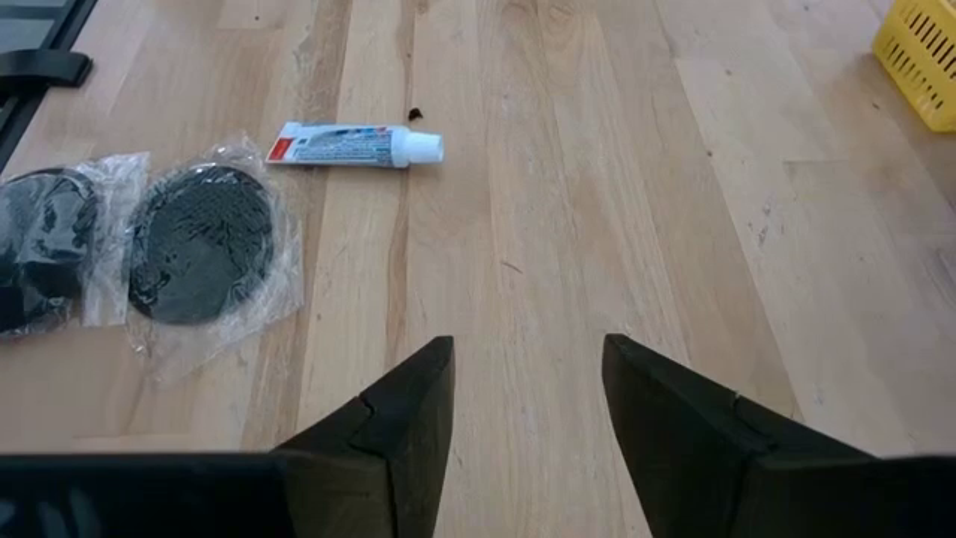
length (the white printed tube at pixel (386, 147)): 0.102m.
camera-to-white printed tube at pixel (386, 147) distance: 0.272m.
